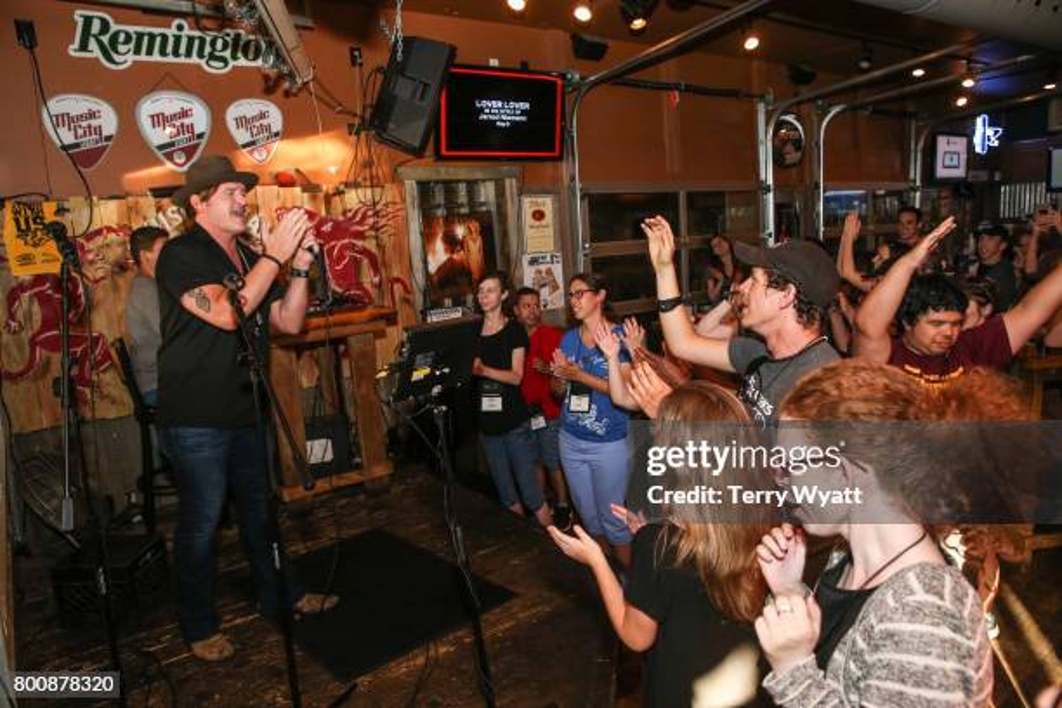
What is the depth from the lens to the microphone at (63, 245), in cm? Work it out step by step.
Edges: (53, 220), (78, 270)
True span across the view ≈ 20.4 cm
Span in pixels = √((78 − 53)² + (270 − 220)²) = 56 px
Focal length ≈ 660 px
Depth = focal length × true span ÷ span in pixels = 660 × 20.4 ÷ 56 = 240.4 cm
